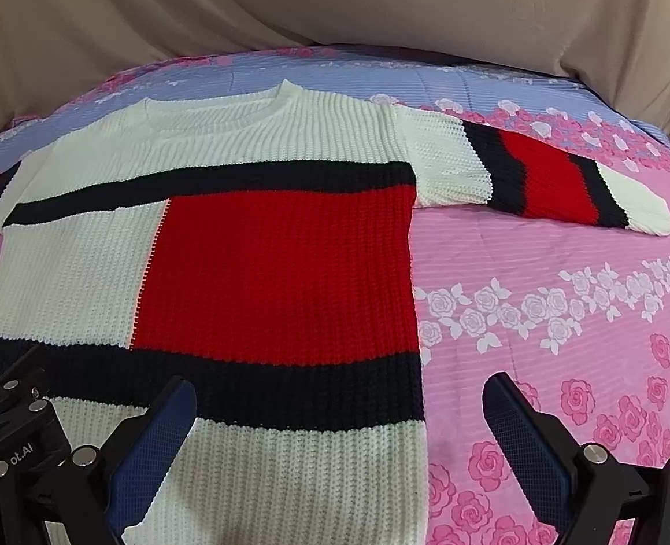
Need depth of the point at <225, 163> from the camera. 376 mm.
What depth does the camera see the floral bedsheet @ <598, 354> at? 247 mm.
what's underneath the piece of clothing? it's lying on a pink and blue floral sheet.
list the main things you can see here knitted sweater, floral sheet, beige fabric, gripper fingers
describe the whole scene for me a knitted sweater in white, black and red blocks is laid out flat with one striped sleeve stretched to the right. under it is a sheet with a rose pattern, and there's plain beige fabric along the back. two dark gripper fingers stick into view near the bottom.
